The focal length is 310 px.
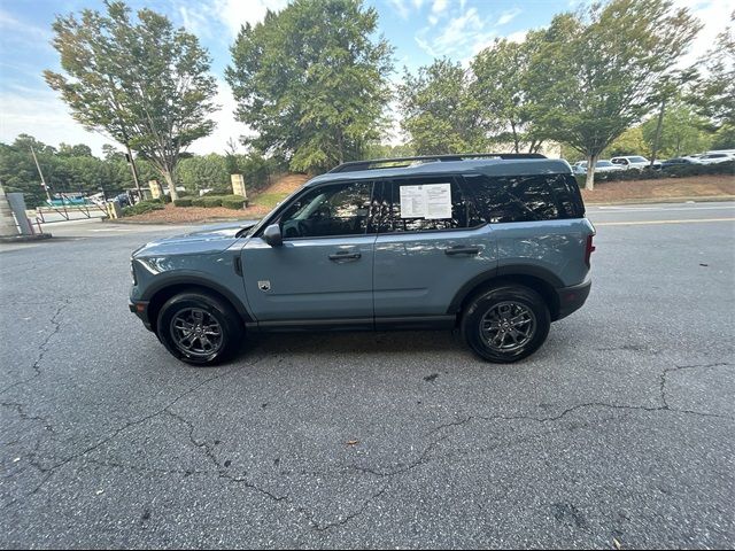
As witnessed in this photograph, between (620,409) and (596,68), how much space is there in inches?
855

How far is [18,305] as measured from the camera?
16.8ft

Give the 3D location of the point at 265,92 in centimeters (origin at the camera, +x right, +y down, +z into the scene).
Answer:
(-775, -1397, 2380)

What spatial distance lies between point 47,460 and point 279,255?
6.90 ft

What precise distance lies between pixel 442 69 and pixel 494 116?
522cm

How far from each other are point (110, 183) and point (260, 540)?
68.0 m

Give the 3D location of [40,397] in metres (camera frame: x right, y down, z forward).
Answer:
(-2.92, 1.09, 2.79)

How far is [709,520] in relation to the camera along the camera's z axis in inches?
61.2

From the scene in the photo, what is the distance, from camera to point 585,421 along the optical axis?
2227mm

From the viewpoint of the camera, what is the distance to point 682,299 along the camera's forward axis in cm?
427

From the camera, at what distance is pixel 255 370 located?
3025mm

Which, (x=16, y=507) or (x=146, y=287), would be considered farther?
(x=146, y=287)

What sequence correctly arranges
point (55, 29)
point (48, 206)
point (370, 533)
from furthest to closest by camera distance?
1. point (48, 206)
2. point (55, 29)
3. point (370, 533)

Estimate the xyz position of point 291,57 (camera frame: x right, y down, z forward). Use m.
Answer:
(-5.52, -15.73, 22.56)

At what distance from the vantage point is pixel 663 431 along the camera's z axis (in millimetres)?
2115

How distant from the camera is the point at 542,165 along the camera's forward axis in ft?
9.17

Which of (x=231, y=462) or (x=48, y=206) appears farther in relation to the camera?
(x=48, y=206)

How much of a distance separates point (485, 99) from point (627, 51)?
7.94 m

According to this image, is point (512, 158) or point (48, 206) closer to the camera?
point (512, 158)

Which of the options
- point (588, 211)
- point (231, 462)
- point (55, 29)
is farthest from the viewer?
point (55, 29)

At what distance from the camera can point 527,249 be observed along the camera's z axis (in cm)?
276

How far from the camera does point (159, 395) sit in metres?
2.72

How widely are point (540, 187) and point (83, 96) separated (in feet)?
87.2
